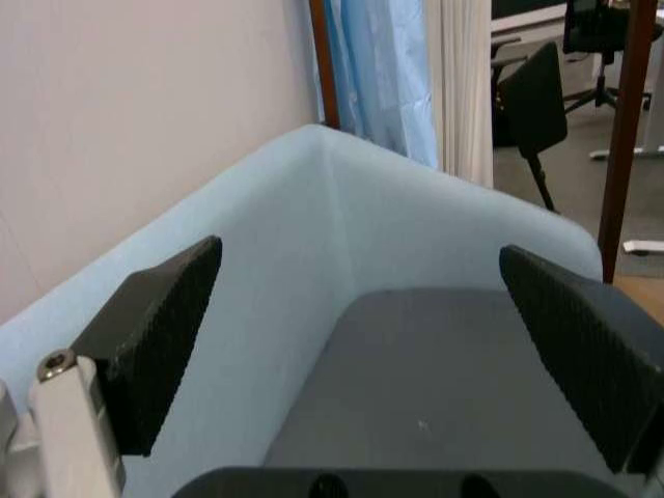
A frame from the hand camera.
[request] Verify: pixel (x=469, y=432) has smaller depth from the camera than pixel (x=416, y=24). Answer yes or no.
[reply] yes
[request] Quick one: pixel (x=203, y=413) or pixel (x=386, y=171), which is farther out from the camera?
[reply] pixel (x=386, y=171)
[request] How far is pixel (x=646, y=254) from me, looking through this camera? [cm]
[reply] 135.6 cm
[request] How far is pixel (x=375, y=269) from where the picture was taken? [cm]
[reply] 89.2 cm
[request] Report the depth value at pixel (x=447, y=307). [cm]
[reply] 80.1 cm
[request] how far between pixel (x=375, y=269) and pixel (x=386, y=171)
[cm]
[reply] 19.9 cm
